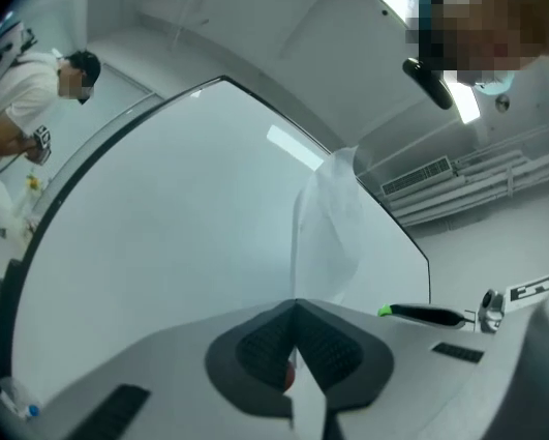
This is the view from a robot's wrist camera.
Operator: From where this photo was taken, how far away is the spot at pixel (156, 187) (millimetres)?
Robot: ~188 millimetres
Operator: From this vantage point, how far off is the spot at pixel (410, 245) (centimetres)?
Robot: ~49.6 centimetres
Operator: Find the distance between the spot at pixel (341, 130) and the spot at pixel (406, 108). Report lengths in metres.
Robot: ~0.816 metres
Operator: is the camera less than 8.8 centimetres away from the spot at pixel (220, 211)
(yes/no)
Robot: No
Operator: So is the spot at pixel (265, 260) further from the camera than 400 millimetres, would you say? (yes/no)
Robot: No
